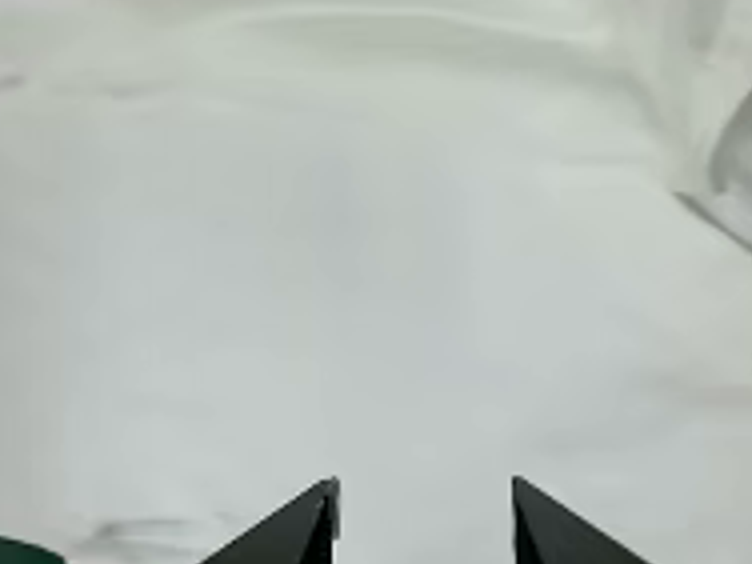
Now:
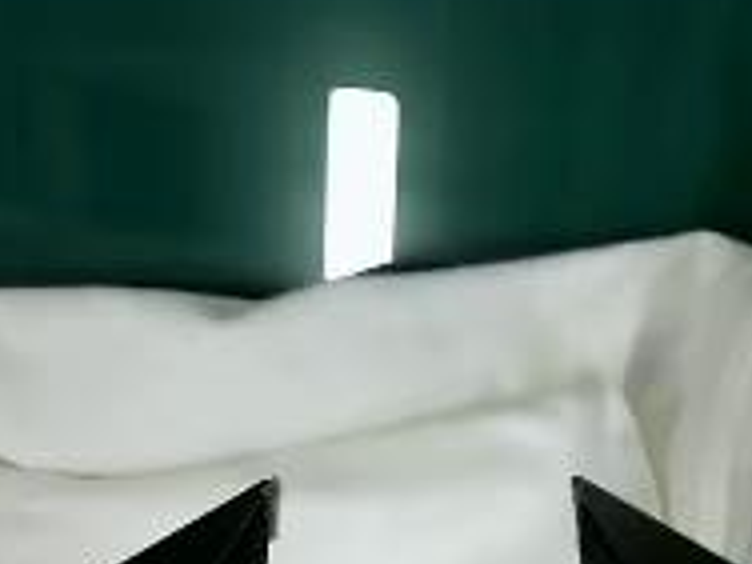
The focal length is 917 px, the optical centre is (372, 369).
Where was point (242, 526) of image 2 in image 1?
on the gripper
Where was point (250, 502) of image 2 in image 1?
on the gripper
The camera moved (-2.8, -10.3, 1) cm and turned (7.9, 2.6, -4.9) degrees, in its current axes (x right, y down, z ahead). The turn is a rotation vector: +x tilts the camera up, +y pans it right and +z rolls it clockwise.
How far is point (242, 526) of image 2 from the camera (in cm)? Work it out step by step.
Match in image 1: it moves with the camera, so can't triangulate
Estimated depth ≈ 14.5 cm
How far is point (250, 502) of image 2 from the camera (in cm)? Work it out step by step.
Match in image 1: it moves with the camera, so can't triangulate
Estimated depth ≈ 15.4 cm
